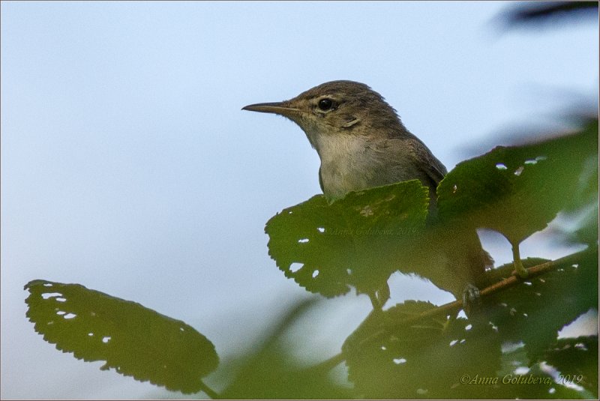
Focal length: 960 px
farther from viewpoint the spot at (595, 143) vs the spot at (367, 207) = The spot at (367, 207)
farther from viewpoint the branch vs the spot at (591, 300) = The branch
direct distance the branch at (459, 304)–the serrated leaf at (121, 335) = 10.3 centimeters
